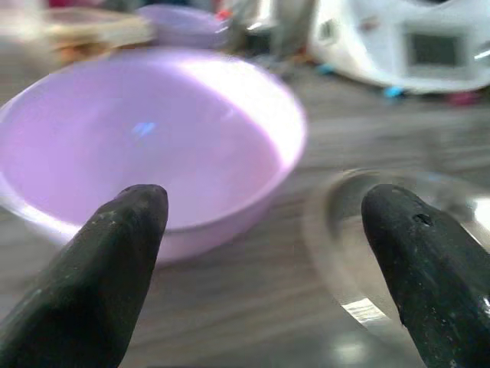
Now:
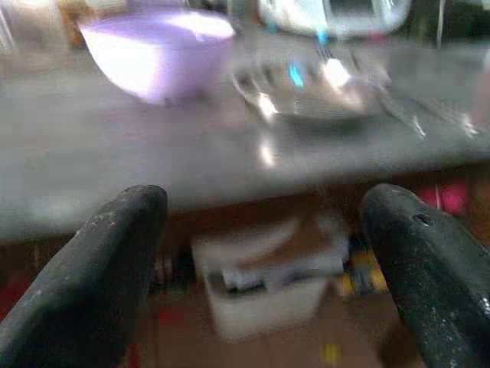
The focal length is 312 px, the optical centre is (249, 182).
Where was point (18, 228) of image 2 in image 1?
out of view
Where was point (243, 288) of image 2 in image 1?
out of view
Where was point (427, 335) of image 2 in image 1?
on the gripper
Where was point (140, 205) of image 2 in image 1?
on the gripper
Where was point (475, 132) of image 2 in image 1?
out of view
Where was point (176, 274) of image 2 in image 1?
hidden
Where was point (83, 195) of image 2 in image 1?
out of view
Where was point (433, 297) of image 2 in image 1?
on the gripper
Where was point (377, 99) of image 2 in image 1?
out of view
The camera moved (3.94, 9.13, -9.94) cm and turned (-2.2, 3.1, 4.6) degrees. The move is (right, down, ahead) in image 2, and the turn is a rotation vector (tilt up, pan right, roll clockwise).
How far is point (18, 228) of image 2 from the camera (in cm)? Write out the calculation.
In image 1: out of view, so can't triangulate
Estimated depth ~ 15.3 cm
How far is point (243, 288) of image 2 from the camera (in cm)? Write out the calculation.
In image 1: out of view, so can't triangulate
Estimated depth ~ 64.7 cm
